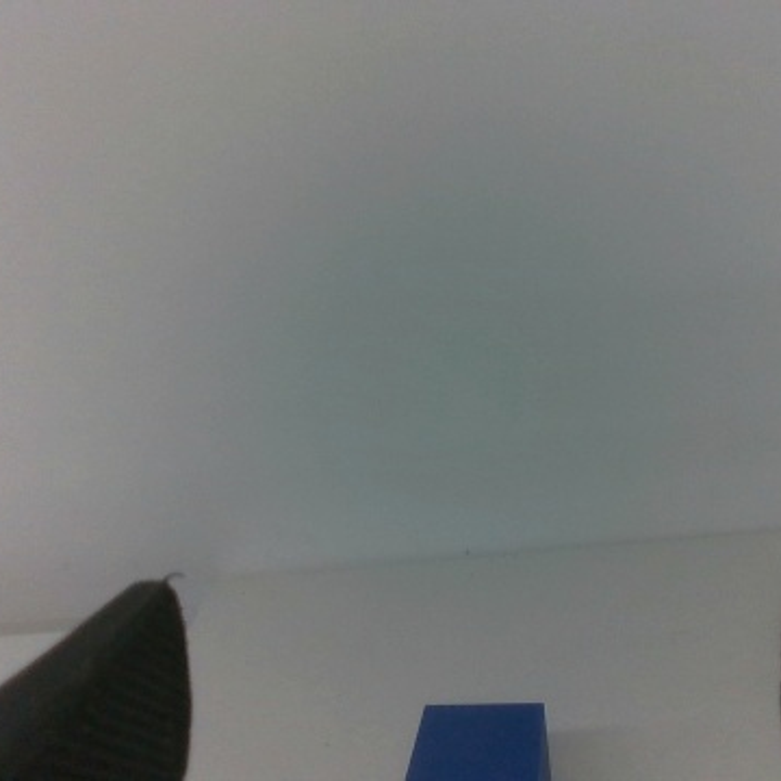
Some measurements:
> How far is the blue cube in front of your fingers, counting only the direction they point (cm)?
approximately 21.2 cm
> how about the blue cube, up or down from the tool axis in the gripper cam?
down
